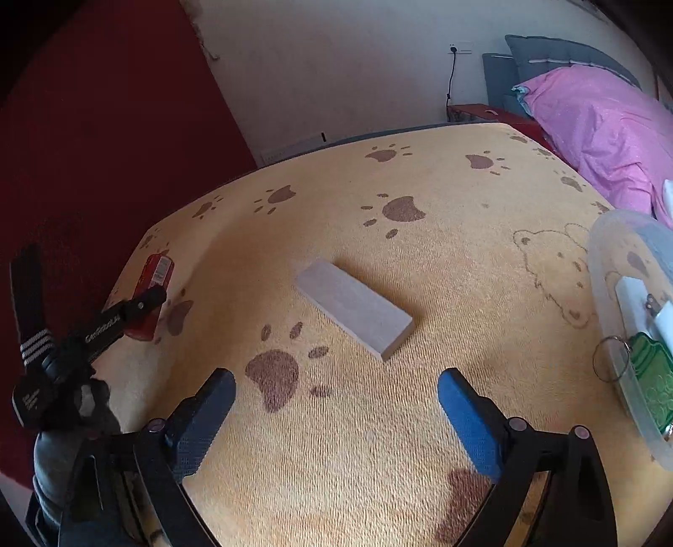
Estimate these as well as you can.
How far from the camera would you say the grey rectangular block at 352,308 is in centimeters? Reply in plain English.
That's 16.2cm.
How far is the surface at 340,76 from me, looking through this camera in centimeters? Reply in plain English.
I'd say 105.8cm.
i need the depth for the surface at 457,102
[centimeters] Reply in plain English.
It's roughly 112.5cm from the lens.
What depth would a depth sensor at the camera report for the surface at 492,392 in centimeters? Reply in plain English.
Roughly 11.9cm.
The surface at 465,410 or the surface at 182,450, which one's closer? Reply in plain English.
The closer one is the surface at 182,450.
Along the viewing direction, how far away is the surface at 539,391 in centimeters? Reply in plain English.
About 10.8cm.
